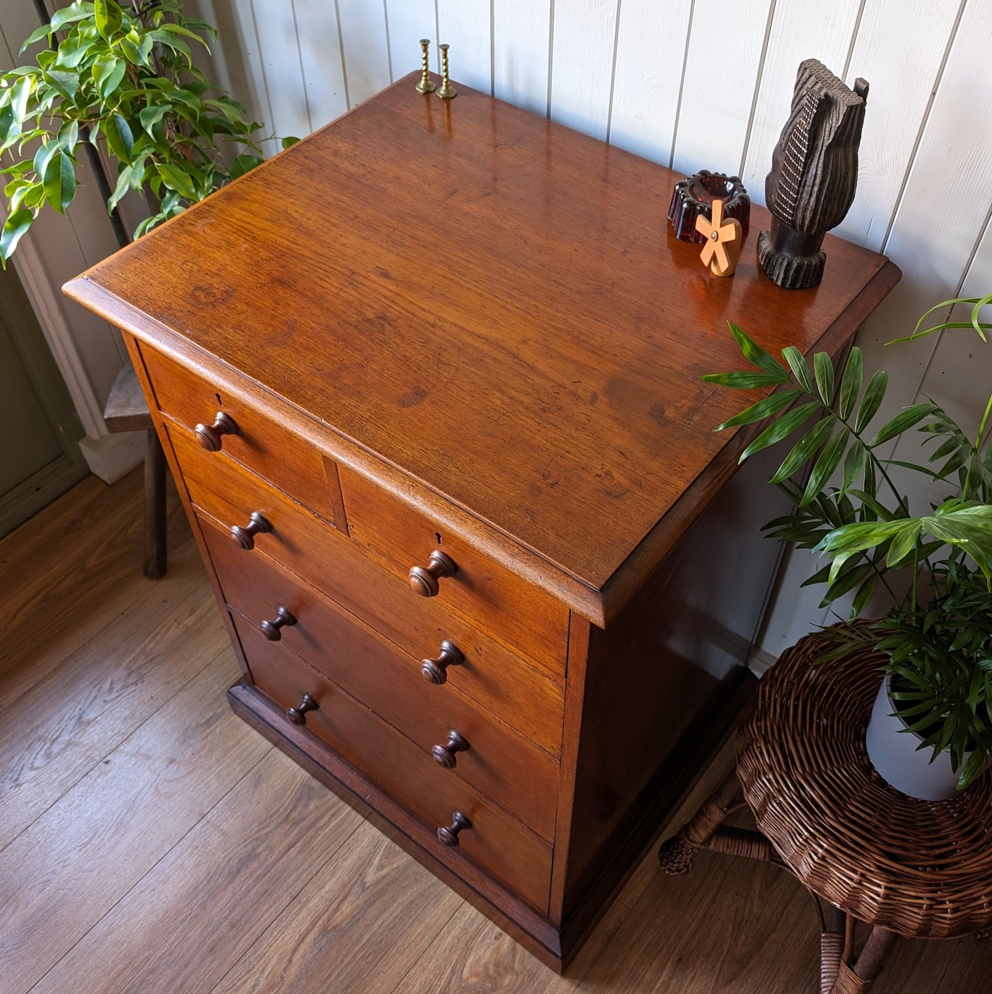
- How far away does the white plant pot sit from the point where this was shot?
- 1.57 m
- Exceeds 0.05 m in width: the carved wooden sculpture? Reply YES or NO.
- YES
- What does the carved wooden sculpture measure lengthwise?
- 0.20 m
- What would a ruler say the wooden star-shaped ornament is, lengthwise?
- 0.08 m
